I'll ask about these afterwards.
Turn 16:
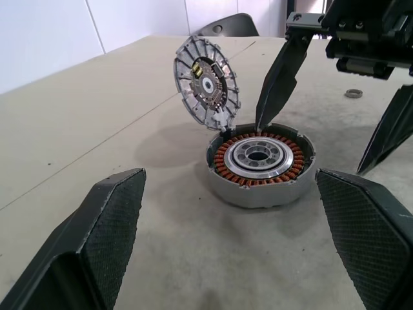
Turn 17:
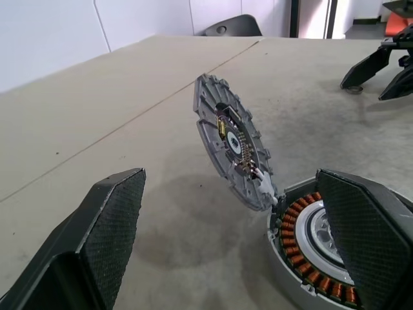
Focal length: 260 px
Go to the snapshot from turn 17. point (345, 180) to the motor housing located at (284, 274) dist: 7.8 cm.
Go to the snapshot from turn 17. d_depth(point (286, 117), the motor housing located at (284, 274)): 15.5 cm.
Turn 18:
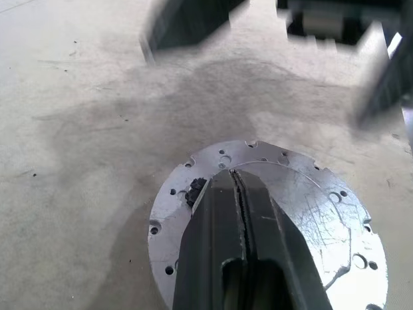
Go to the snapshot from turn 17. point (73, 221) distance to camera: 6.4 cm.
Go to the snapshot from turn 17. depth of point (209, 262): 16.4 cm.
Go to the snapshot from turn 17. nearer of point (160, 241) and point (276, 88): Point (160, 241).
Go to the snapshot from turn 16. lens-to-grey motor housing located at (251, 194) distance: 18.1 cm.
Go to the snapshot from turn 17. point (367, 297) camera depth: 7.1 cm.
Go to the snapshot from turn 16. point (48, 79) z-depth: 56.5 cm.
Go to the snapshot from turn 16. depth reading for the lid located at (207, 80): 23.3 cm.
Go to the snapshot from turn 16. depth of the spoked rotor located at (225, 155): 21.8 cm.
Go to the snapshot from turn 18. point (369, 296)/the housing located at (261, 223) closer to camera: The housing located at (261, 223).
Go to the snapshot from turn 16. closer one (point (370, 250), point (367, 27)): Point (370, 250).
